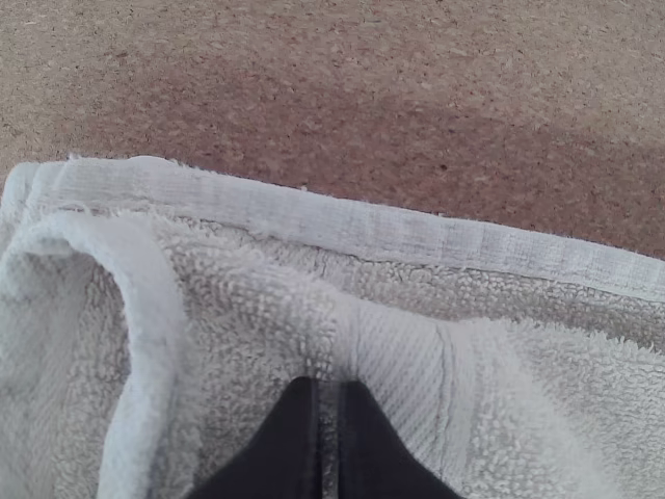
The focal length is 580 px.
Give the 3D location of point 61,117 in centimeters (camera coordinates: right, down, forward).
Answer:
(-6.8, -3.6, 12.1)

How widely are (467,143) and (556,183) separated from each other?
0.082 feet

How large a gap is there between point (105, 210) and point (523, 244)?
8.9cm

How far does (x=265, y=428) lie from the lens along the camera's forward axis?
71mm

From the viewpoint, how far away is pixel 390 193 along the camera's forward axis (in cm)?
12.9

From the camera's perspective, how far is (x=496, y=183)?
5.10 inches

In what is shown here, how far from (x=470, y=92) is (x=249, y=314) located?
71 millimetres

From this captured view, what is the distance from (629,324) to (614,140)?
0.154 ft

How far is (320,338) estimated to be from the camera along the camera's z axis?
105mm

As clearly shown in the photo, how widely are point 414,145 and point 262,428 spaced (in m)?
0.078

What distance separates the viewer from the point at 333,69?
123 mm

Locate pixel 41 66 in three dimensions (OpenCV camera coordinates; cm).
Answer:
(-7.6, -5.0, 11.8)

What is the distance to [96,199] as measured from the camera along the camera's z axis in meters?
0.108

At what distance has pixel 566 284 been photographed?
0.391ft

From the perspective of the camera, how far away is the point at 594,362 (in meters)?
0.118

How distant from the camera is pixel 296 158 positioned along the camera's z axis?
0.126 m

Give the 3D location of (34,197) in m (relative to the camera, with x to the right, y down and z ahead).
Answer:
(-0.065, -0.014, 0.105)

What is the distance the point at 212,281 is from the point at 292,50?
0.056m
